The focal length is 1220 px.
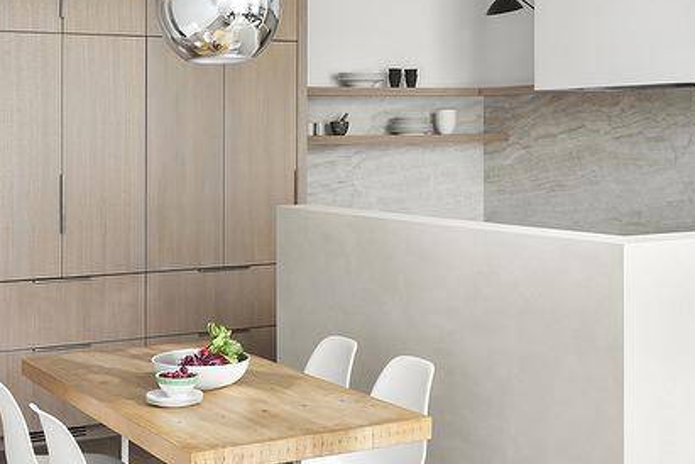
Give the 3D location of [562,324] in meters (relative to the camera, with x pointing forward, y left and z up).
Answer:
(3.72, -0.66, -0.28)

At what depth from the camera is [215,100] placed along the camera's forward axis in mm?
6314

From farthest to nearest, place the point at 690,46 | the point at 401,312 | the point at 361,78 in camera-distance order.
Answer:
1. the point at 361,78
2. the point at 690,46
3. the point at 401,312

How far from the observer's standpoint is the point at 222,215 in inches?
250

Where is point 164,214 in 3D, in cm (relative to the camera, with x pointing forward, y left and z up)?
(620, 93, 9)

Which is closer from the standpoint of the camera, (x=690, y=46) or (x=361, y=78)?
(x=690, y=46)

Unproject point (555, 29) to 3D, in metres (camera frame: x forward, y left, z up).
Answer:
(6.42, -1.09, 1.06)

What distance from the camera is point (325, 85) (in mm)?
7203

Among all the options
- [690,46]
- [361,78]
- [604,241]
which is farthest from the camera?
[361,78]

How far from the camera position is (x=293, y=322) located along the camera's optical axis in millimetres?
5214

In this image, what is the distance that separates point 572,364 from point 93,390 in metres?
1.49

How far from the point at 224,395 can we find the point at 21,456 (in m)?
0.64

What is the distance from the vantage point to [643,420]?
355 centimetres

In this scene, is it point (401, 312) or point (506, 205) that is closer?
point (401, 312)

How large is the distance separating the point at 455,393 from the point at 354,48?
11.5 feet

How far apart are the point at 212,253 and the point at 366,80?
1.50 meters

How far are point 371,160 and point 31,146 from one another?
2.28 m

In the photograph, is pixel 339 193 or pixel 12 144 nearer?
pixel 12 144

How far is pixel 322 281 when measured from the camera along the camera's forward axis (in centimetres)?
498

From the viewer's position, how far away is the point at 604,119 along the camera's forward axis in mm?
6889

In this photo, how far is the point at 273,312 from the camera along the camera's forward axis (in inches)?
258

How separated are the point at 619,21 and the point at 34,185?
2945 millimetres

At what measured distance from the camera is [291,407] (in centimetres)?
359
